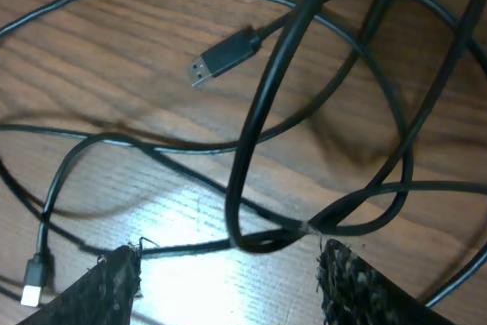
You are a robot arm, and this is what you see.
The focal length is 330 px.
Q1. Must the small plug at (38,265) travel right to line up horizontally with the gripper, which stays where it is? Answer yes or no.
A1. yes

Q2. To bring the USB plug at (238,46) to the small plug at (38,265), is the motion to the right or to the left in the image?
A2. left

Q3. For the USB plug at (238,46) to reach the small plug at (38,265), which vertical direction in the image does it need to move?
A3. down

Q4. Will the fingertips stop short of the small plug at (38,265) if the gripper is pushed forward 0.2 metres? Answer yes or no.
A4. no

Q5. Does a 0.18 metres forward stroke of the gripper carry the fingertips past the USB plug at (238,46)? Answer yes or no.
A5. yes

